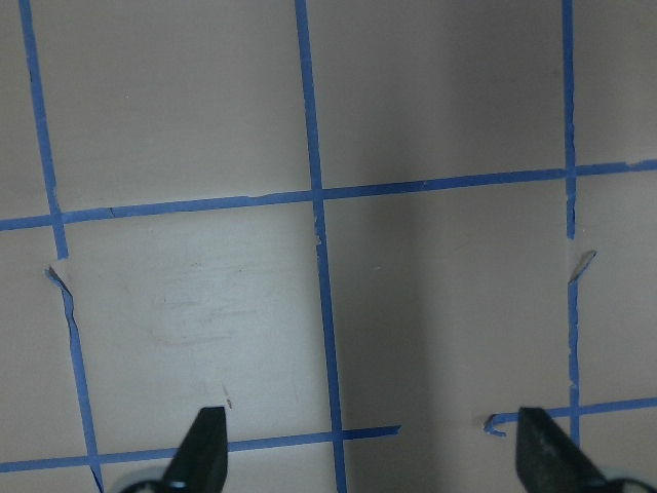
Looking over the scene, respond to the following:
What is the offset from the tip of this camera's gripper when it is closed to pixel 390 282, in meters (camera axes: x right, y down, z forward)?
(0.045, -0.024, 0.299)

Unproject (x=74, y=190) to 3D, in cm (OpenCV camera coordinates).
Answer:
(-23.5, -5.3, 43.6)

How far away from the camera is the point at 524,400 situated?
48.0cm

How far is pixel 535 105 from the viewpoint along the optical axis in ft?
1.452

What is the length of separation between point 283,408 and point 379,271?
0.165 metres

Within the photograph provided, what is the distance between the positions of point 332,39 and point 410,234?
0.191 metres

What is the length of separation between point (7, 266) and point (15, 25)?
0.216m

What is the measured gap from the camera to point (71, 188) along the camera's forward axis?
43.5 cm

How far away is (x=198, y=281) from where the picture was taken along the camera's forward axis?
17.76 inches

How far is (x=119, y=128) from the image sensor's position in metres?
0.430

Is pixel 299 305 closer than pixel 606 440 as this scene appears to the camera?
Yes

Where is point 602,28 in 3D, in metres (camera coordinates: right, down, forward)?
(0.249, -0.202, 0.436)

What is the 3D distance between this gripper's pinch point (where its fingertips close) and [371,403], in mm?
329

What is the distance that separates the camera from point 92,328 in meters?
0.452

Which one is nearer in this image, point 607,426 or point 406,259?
point 406,259

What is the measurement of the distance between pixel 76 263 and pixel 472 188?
378 millimetres

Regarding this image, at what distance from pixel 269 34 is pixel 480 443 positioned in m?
0.444

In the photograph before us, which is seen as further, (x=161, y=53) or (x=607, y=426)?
(x=607, y=426)

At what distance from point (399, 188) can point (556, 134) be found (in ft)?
0.512

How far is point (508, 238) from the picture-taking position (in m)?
0.458

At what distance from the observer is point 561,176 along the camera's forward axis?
45.2 cm

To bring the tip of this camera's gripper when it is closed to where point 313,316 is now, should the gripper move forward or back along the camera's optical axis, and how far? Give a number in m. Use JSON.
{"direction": "forward", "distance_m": 0.300}

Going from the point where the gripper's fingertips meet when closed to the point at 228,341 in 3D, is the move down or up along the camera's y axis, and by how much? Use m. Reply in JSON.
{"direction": "down", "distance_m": 0.032}

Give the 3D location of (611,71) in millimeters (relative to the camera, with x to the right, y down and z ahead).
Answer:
(260, -165, 441)

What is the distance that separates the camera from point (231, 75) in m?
0.427
